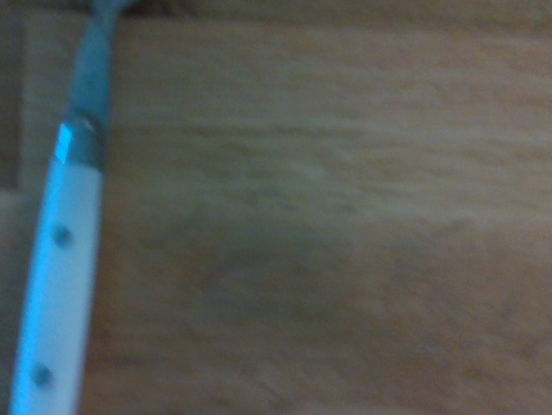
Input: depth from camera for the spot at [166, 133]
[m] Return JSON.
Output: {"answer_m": 0.251}
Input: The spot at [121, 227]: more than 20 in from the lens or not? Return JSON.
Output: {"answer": false}
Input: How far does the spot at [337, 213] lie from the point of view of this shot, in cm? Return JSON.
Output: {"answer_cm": 25.0}
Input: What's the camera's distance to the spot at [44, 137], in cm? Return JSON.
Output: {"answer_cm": 24.5}
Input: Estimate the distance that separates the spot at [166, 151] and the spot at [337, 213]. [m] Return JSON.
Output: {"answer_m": 0.059}
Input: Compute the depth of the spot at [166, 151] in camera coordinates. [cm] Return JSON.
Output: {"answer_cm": 25.0}
